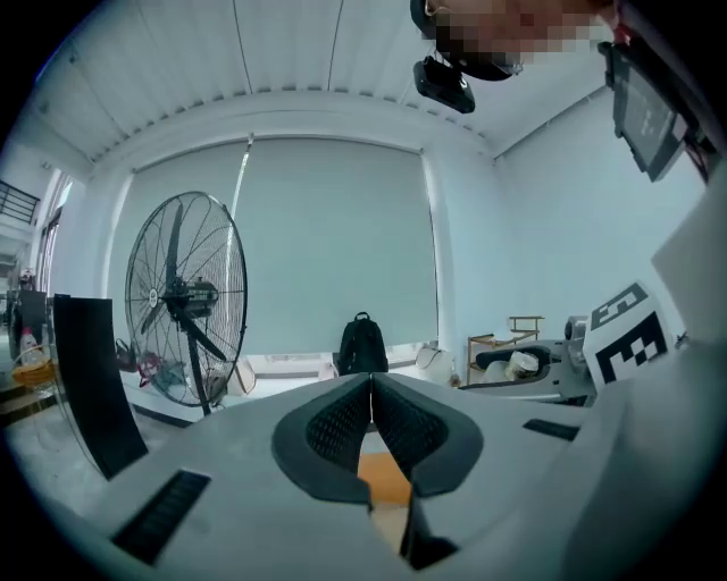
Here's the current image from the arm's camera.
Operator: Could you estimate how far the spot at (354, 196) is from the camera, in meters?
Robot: About 1.26 m from the camera.
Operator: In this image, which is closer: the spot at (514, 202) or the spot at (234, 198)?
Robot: Going with the spot at (234, 198).
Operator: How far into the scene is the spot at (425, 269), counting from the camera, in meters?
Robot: Maybe 1.38 m.
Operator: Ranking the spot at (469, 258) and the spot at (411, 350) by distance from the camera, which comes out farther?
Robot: Looks like the spot at (411, 350).
